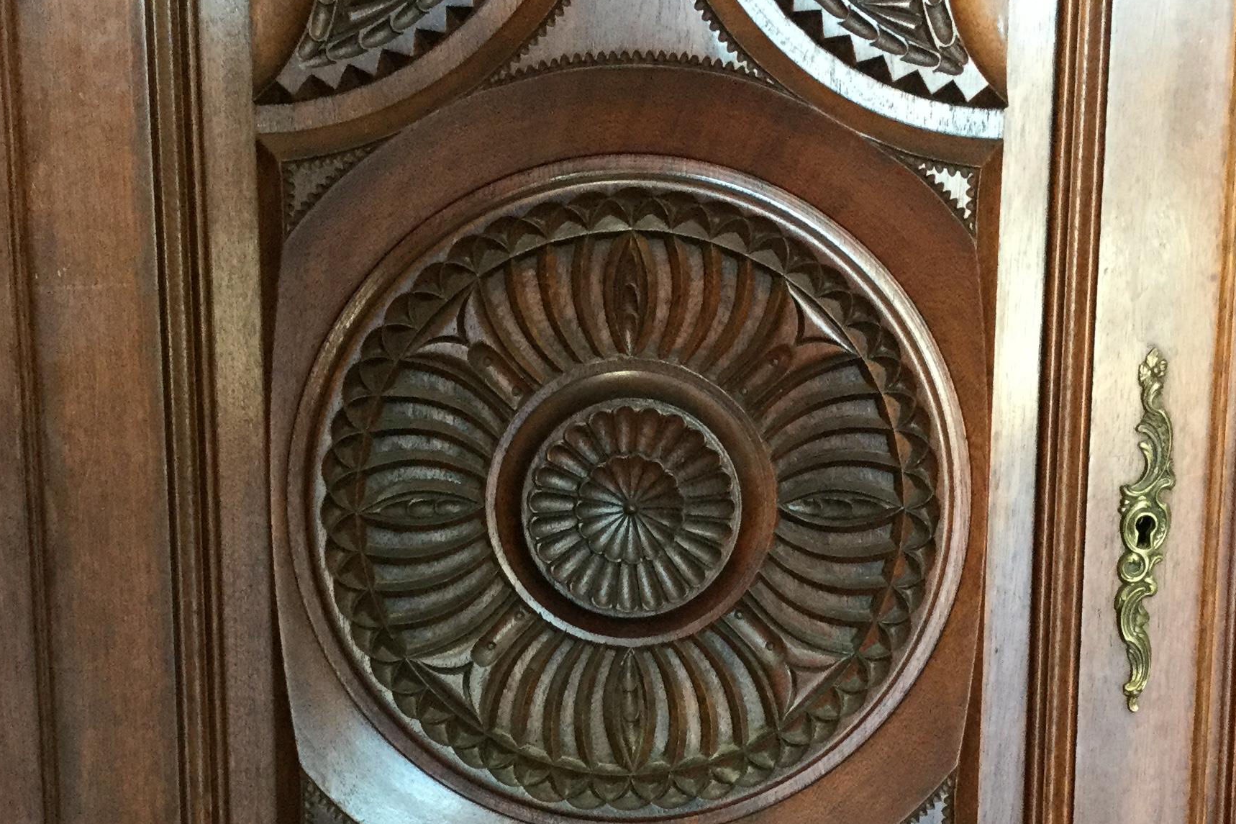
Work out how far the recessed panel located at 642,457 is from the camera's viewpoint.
Roughly 106.6cm.
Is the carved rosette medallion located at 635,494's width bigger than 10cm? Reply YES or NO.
YES
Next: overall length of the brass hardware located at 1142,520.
I'd put the brass hardware located at 1142,520 at 14.0cm.
